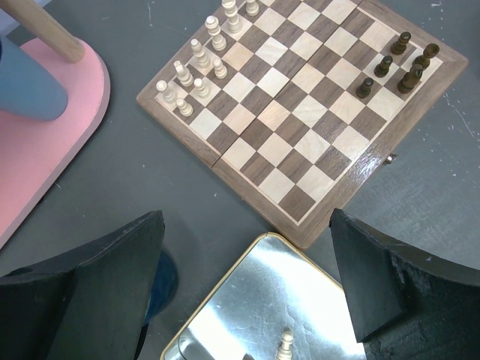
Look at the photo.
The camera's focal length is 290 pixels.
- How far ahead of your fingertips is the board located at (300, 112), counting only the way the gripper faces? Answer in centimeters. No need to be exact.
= 20
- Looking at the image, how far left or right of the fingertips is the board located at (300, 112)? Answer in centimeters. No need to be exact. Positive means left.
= -6
